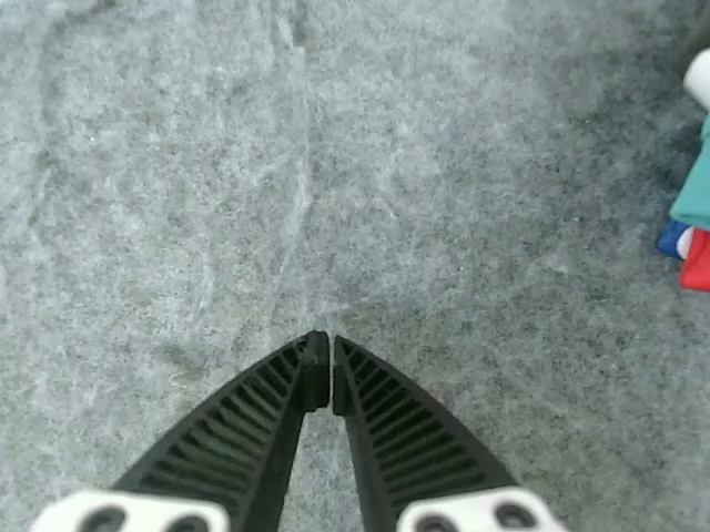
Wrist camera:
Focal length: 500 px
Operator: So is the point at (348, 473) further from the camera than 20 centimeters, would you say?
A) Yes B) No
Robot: B) No
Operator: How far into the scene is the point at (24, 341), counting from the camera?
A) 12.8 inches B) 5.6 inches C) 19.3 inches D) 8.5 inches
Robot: B) 5.6 inches
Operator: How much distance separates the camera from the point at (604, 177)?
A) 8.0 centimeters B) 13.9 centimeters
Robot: B) 13.9 centimeters
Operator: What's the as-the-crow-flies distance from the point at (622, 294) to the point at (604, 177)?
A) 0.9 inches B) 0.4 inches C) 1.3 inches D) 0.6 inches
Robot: C) 1.3 inches
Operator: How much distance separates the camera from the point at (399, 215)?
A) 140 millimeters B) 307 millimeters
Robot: A) 140 millimeters
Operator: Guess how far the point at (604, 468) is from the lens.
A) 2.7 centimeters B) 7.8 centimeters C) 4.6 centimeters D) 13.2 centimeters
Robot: D) 13.2 centimeters
